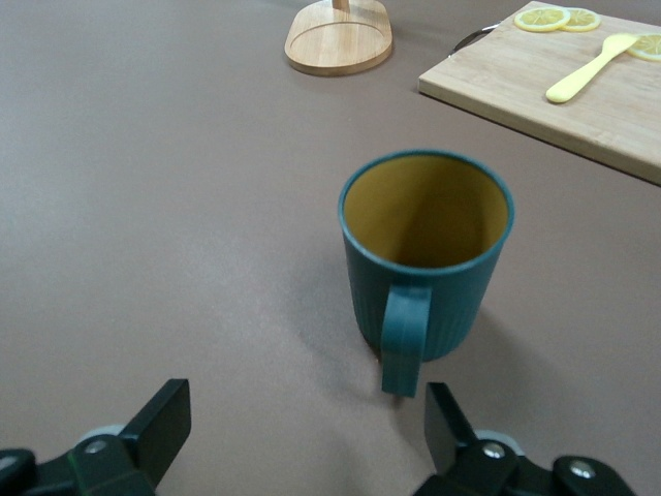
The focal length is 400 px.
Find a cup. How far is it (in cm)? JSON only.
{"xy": [426, 214], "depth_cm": 24.9}
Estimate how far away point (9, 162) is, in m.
0.425
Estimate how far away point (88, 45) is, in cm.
60.9
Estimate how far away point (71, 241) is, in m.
0.338
